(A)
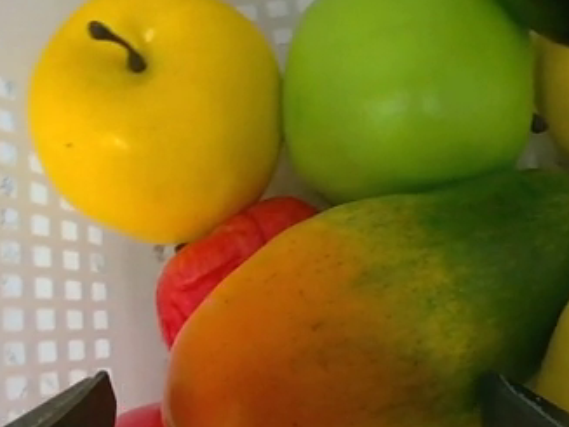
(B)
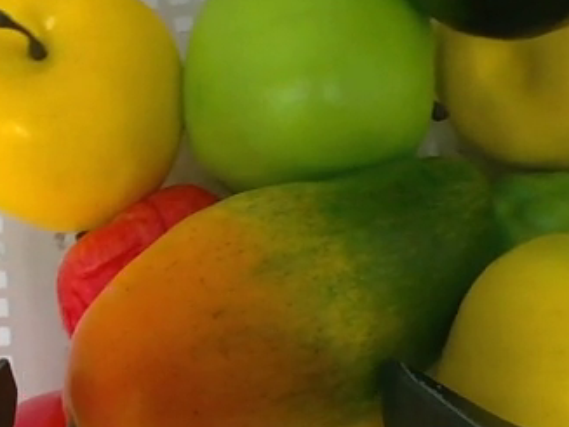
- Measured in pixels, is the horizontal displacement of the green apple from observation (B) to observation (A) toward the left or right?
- right
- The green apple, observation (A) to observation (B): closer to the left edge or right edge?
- left edge
